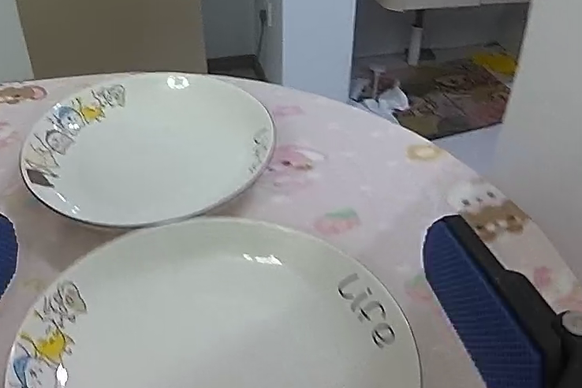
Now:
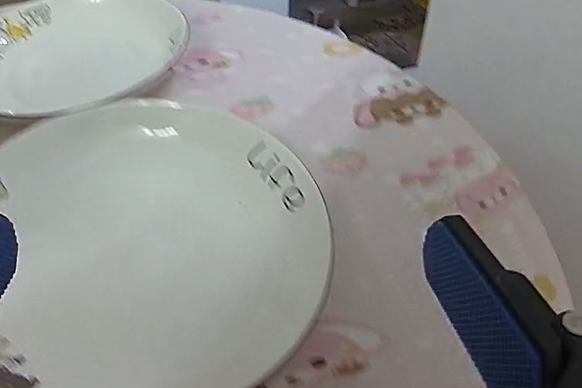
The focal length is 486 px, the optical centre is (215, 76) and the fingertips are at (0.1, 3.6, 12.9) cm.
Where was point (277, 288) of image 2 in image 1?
out of view
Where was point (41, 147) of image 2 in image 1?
[124, 264]
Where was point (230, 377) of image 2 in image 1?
out of view
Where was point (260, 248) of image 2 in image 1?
[349, 384]
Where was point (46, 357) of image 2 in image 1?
out of view
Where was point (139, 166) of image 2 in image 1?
[225, 291]
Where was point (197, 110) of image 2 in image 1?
[285, 233]
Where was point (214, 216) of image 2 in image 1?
[301, 348]
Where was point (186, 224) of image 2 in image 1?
[272, 355]
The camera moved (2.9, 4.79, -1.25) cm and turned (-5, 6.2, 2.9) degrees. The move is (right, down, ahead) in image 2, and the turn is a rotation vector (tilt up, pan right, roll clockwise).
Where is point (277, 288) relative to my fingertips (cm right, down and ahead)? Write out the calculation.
Same point in image 1: out of view, so can't triangulate
Estimated depth: about 21.5 cm
Right of the camera: about 2.9 cm
Down from the camera: about 10.1 cm
Offset = (right, down, depth) - fingertips = (2.9, 10.1, 21.5) - (0.1, 3.6, 12.9) = (2.8, 6.5, 8.6) cm
Between the fingers? no
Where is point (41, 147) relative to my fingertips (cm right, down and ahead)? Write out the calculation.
Same point in image 1: (124, 264)
Lens distortion: too large to triangulate
Estimated depth: about 28.8 cm
Right of the camera: about -10.9 cm
Down from the camera: about 4.4 cm
Offset = (right, down, depth) - fingertips = (-10.9, 4.4, 28.8) - (0.1, 3.6, 12.9) = (-11.0, 0.8, 15.9) cm
Between the fingers? no
